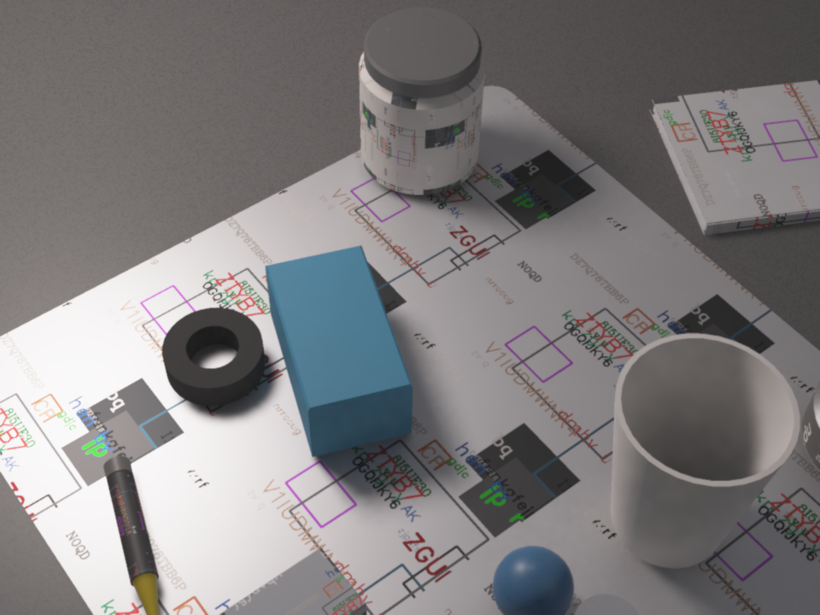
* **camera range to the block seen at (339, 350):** 71.4 cm.
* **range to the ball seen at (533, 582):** 63.6 cm.
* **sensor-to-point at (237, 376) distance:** 74.0 cm.
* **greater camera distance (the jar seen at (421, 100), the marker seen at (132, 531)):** The jar.
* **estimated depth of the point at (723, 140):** 88.3 cm.
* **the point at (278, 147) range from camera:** 88.8 cm.
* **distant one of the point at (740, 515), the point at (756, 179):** The point at (756, 179).
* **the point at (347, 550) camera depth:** 69.1 cm.
